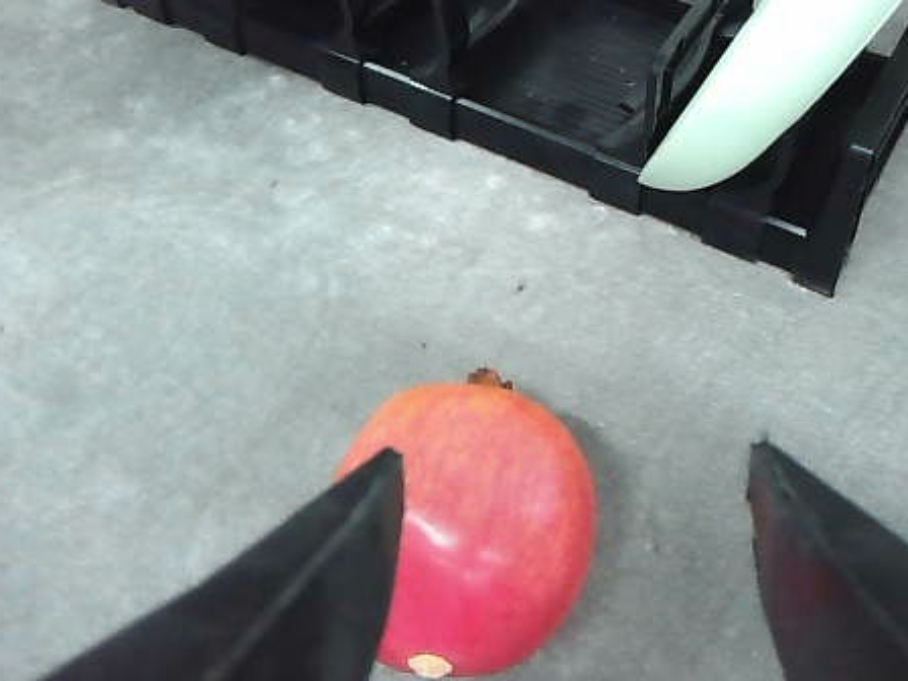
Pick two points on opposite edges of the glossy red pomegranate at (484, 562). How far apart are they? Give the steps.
True size ≈ 7.5 cm
Edge pixels: (445, 383), (507, 665)
Apparent size = √((507 − 445)² + (665 − 383)²) = 289 px
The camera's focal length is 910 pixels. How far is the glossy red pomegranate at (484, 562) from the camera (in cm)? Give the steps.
Distance from the camera = focal length × true size ÷ apparent size = 910 × 7.5 ÷ 289 = 23.6 cm
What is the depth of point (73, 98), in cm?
43.5
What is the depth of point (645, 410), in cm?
32.5
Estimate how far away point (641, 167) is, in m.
0.361
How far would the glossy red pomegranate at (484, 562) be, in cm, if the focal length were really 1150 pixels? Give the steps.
Distance from the camera = focal length × true size ÷ apparent size = 1150 × 7.5 ÷ 289 = 29.8 cm
